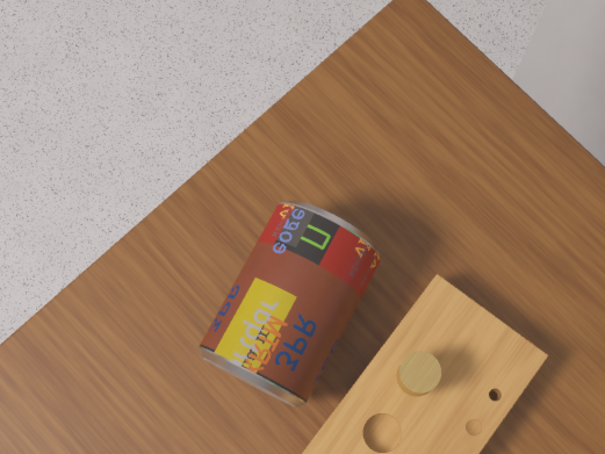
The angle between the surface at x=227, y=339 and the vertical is 59°.
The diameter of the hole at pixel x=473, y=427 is 1 cm.
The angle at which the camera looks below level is 75°.
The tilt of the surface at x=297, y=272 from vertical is 89°.
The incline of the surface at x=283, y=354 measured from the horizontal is 24°.
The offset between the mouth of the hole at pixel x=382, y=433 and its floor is 1 cm.
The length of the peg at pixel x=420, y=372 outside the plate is 3 cm.
